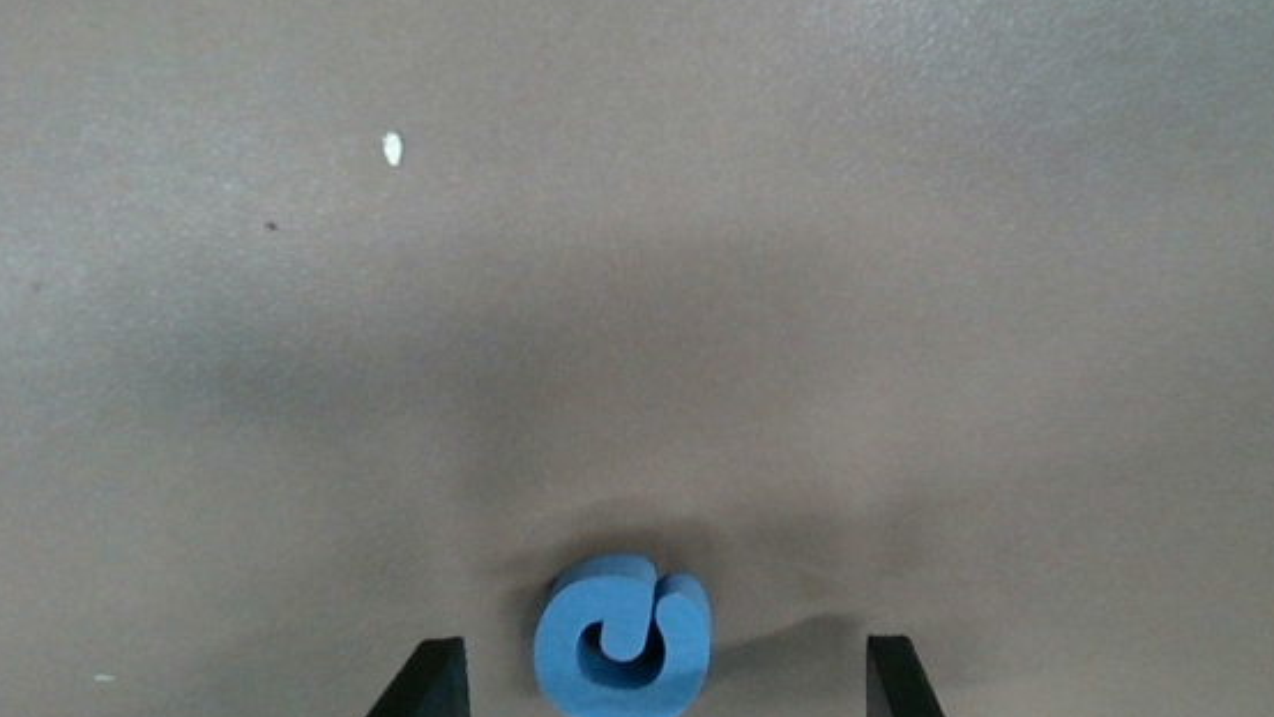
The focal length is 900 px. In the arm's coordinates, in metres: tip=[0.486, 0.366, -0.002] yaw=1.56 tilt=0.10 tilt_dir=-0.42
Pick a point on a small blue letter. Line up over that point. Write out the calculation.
Small blue letter: at (620, 646)
Where the gripper would land: (665, 669)
Offset right in the picture ~ -0.007 m
Offset up in the picture ~ 0.007 m
Picture right, in the arm's axes = (cos(yaw), sin(yaw)) = (cos(1.56), sin(1.56)) = (0.011, 1.000)
Picture up, in the arm's axes = (-sin(yaw), cos(yaw)) = (-1.000, 0.011)
Move = offset right * picture right + offset up * picture up = -0.007 * (0.011, 1.000) + 0.007 * (-1.000, 0.011) = (-0.007, -0.007) m
Goal = tip + move = (0.486, 0.366) + (-0.007, -0.007) = (0.479, 0.359) m
Distance to move = sqrt((-0.007)**2 + (-0.007)**2) = 0.010 m
Lined up to begin with (within 0.02 m)? 0.010 < 0.02, so yes
